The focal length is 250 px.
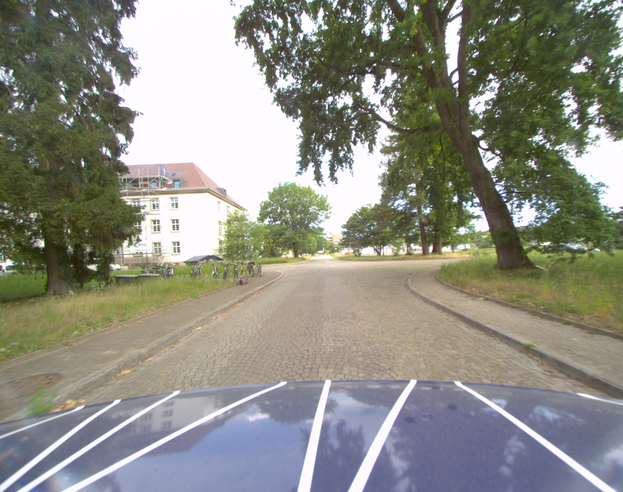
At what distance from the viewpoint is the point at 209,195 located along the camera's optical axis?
41.4 meters

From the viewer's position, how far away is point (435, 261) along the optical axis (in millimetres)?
28374

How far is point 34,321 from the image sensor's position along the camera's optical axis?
19.6 ft

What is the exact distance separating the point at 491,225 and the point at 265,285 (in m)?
11.8

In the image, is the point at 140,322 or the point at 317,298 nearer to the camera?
the point at 140,322

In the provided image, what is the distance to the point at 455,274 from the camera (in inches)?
472

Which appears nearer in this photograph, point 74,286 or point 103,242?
point 103,242

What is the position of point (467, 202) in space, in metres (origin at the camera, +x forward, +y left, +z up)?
(17.11, -11.07, 3.07)

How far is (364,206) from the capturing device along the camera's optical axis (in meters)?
53.9

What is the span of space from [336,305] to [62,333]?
6424 millimetres

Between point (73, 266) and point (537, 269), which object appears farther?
point (73, 266)

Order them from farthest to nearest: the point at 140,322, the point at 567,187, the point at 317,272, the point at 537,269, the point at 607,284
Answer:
the point at 317,272, the point at 537,269, the point at 567,187, the point at 607,284, the point at 140,322

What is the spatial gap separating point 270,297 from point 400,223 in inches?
1434

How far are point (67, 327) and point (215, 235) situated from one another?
3814 centimetres

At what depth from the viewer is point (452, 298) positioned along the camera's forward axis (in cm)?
764

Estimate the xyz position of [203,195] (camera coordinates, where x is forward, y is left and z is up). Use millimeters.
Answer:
(40872, 16519, 7773)

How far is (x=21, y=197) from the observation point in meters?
6.71

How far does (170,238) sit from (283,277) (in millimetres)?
30107

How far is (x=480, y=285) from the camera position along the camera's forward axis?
8.41 m

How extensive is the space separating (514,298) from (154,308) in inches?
406

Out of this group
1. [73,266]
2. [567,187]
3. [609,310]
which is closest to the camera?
[609,310]

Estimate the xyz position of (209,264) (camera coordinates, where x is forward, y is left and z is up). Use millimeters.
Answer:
(20892, 8119, -1470)

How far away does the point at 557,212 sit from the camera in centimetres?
817
